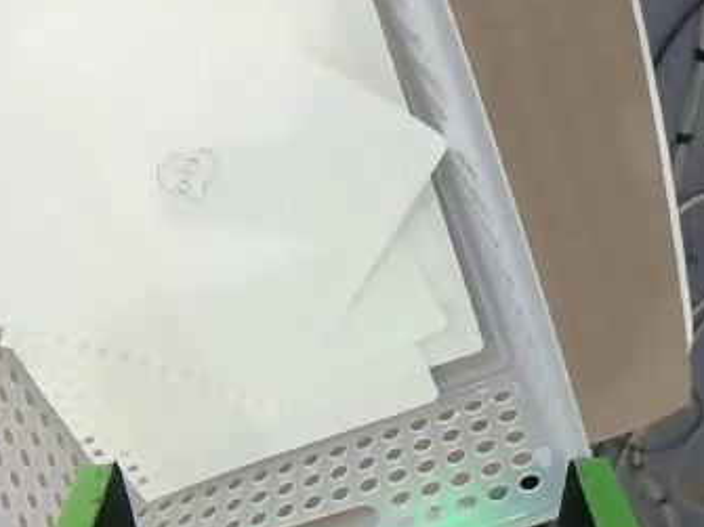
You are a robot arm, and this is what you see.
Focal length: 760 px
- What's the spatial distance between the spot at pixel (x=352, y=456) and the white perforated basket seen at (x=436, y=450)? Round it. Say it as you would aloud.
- four centimetres
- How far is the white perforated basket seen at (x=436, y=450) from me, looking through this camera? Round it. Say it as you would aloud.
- twenty-nine centimetres
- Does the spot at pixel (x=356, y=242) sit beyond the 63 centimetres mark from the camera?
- no
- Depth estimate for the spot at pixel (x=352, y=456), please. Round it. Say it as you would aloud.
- thirty-one centimetres
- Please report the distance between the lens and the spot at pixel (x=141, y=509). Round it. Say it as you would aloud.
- thirty-three centimetres
